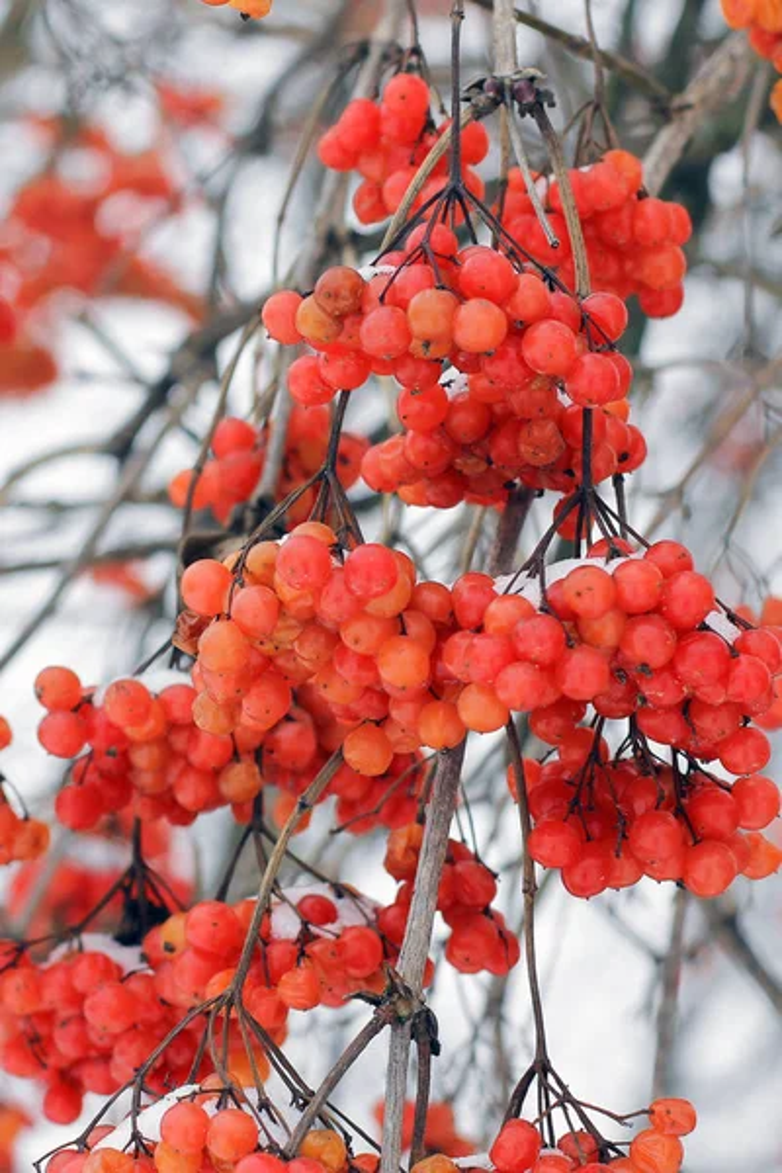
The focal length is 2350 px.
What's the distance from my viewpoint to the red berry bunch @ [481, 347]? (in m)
0.453 m
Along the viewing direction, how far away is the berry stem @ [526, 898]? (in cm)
48.5 cm
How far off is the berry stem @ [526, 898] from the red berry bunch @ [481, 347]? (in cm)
11.6 cm
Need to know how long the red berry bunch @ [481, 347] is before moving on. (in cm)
7.9 cm
